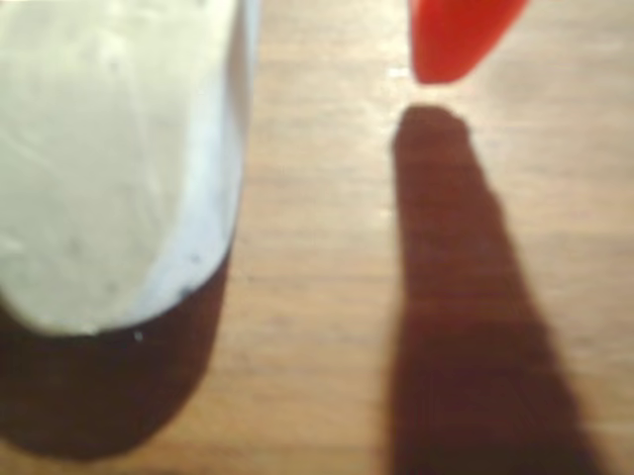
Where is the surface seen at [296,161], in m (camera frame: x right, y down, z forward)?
(-0.004, -0.021, 0.068)

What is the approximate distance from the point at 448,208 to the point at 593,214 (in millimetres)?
46

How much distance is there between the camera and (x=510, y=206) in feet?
0.238

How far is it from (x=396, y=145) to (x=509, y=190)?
37 mm

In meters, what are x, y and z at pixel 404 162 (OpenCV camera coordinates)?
(0.027, -0.021, 0.070)

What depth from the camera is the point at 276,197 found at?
0.069 meters

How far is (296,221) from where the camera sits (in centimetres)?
6.9

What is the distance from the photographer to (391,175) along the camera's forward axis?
0.070 m

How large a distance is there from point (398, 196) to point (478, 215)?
0.082 feet

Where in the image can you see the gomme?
(109, 158)

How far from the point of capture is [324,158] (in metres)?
0.068

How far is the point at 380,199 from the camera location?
7.1 cm

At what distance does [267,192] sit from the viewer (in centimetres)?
6.9

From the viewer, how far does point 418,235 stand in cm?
7.2
